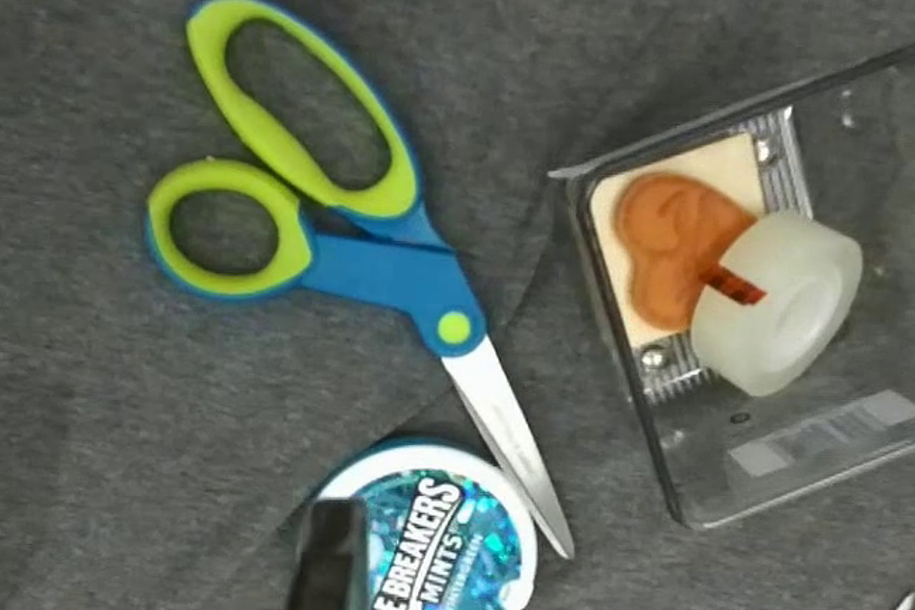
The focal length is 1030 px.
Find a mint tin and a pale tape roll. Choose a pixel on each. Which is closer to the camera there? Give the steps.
Mint tin: pixel (448, 561), depth ≈ 33.3 cm
Pale tape roll: pixel (772, 300), depth ≈ 29.9 cm
Compare the depths: 29.9 < 33.3
Answer: pale tape roll
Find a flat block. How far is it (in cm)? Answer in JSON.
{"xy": [673, 247], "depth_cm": 30.7}
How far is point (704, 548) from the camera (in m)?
0.374
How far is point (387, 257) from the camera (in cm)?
31.7
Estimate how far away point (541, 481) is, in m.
0.352
